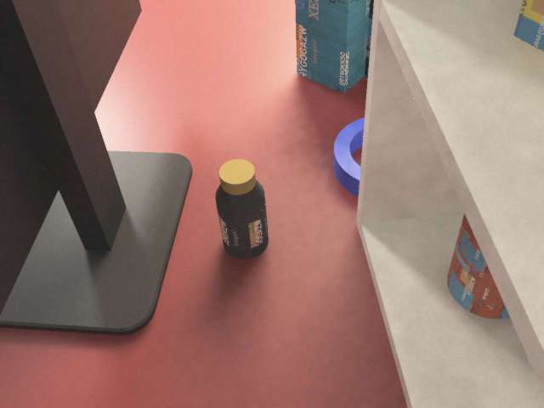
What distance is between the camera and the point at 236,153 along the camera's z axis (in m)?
0.67

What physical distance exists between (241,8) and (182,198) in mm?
380

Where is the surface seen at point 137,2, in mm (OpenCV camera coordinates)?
(-152, -228, 690)

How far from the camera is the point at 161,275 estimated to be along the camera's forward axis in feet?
1.80

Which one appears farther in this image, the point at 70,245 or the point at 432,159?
the point at 70,245

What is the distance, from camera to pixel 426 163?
0.52 meters

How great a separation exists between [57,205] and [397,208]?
0.33 metres

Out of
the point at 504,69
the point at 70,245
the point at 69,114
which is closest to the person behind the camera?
the point at 504,69

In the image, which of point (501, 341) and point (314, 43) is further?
point (314, 43)

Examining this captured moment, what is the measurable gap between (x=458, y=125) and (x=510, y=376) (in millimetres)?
241

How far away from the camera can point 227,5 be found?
87.8cm

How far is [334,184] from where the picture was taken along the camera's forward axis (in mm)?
626

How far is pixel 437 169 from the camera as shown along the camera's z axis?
20.78 inches

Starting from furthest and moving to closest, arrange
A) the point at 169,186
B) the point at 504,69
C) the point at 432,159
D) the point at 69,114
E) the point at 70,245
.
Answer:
the point at 169,186
the point at 70,245
the point at 432,159
the point at 69,114
the point at 504,69

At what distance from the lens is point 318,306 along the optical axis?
1.735 ft

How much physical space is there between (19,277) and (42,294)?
0.03 metres

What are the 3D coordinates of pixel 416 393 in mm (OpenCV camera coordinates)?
(108, 141, 456)

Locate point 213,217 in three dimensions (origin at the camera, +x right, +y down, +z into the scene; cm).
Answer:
(-5.8, 1.3, 60.5)

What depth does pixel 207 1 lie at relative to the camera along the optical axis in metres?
0.89

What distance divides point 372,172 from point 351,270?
9.3cm

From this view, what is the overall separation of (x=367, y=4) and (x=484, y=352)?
0.39m

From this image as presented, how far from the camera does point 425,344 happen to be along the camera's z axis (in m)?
0.48

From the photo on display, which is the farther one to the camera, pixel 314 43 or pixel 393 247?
pixel 314 43
